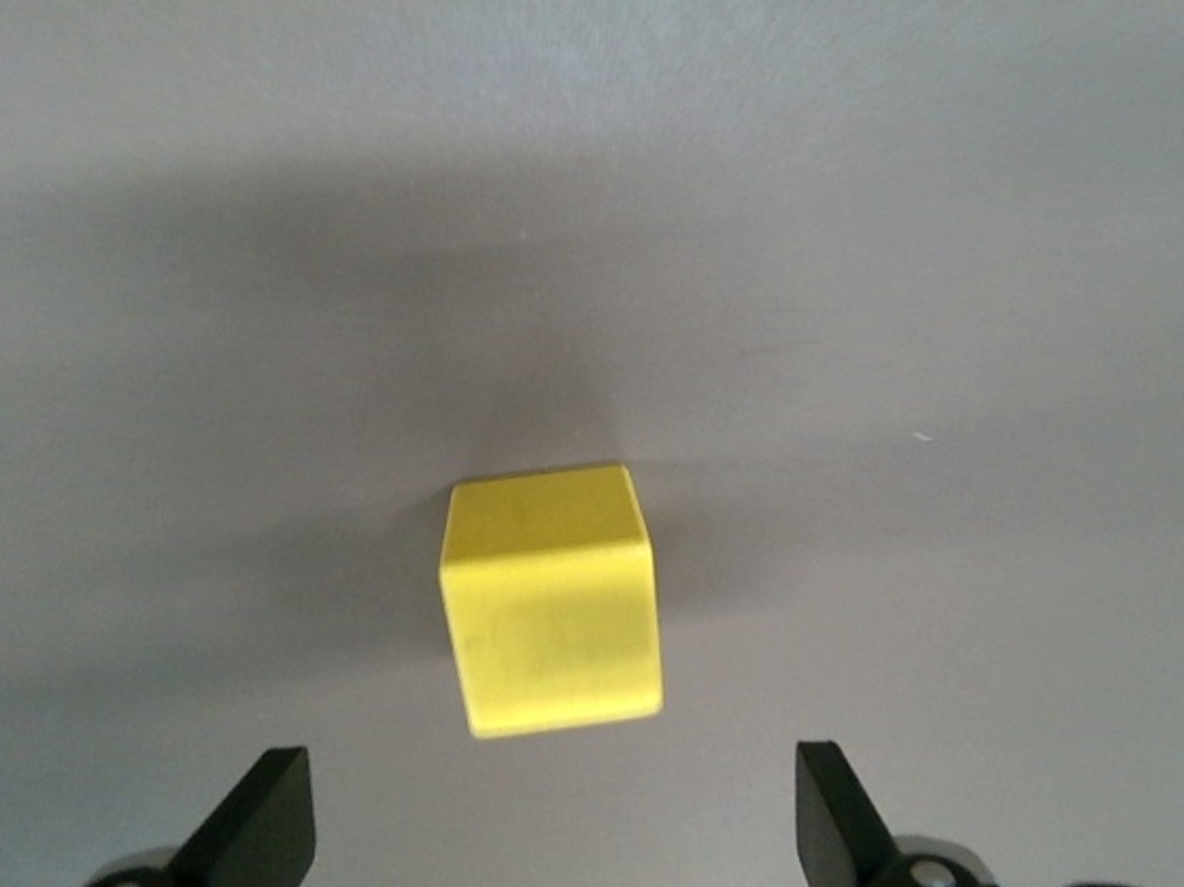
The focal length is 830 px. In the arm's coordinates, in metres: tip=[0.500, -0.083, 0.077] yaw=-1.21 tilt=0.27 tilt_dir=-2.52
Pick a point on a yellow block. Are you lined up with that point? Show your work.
Yellow block: at (551, 600)
Spot straight below the gripper: (551, 660)
Error right in the picture ≈ 0.001 m
Error up in the picture ≈ 0.017 m
Picture right, in the arm's axes = (cos(yaw), sin(yaw)) = (cos(-1.21), sin(-1.21)) = (0.353, -0.936)
Picture up, in the arm's axes = (-sin(yaw), cos(yaw)) = (0.936, 0.353)
Move = error right × picture right + error up × picture up = 0.001 × (0.353, -0.936) + 0.017 × (0.936, 0.353) = (0.016, 0.005) m
New position = tip + move = (0.500, -0.083) + (0.016, 0.005) = (0.516, -0.078) m
Distance to move = √(0.016² + 0.005²) = 0.017 m
Lined up (within 0.02 m)? 0.017 < 0.02, so yes
